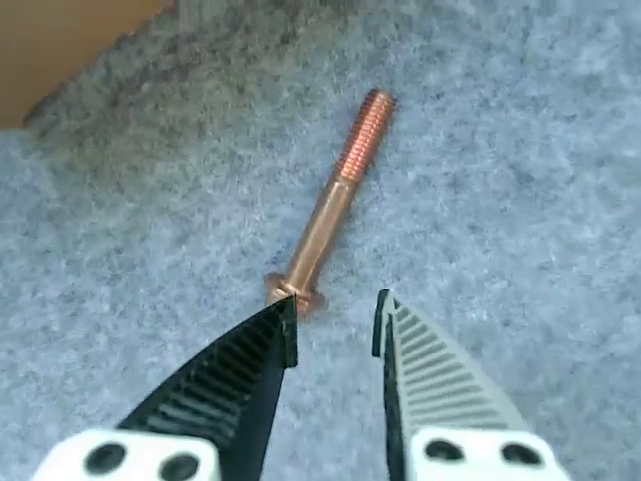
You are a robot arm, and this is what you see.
Depth estimate for pixel <84, 53>, please.
Answer: 12.7 centimetres.
Is the copper bolt at <331, 205> more distant from the camera than 7.3 centimetres? Write 1 for yes and 0 for no.
Answer: 1
How far off is pixel <84, 53> from pixel <522, 269>?
Answer: 14.6 centimetres.
For this image, determine the depth of pixel <435, 246>.
Answer: 14.6 centimetres.
which one closer to camera, pixel <335, 218> or pixel <367, 397>?
Answer: Pixel <335, 218>.
Range to pixel <205, 166>?
Answer: 14.3 centimetres.
distance from camera to pixel <432, 84>?
Answer: 13.4 centimetres.
I'd like the distance from the camera to pixel <522, 269>.
Answer: 14.6 centimetres.
